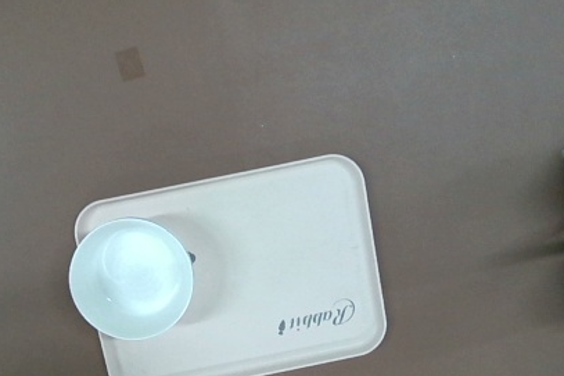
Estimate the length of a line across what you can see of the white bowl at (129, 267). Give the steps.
Real size ~ 12.2 cm
Opposite edges: (87, 235), (175, 323)
Apparent size = sqrt((175 - 87)**2 + (323 - 235)**2) = 124 px
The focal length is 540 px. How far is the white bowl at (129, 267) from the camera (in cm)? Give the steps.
Depth = focal length * real size / apparent size = 540 * 12.2 / 124 = 53.1 cm
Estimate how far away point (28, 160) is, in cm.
55.3
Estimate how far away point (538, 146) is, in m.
0.563
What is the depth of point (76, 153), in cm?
55.3
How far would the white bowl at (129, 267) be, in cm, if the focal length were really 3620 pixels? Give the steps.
Depth = focal length * real size / apparent size = 3620 * 12.2 / 124 = 356.2 cm
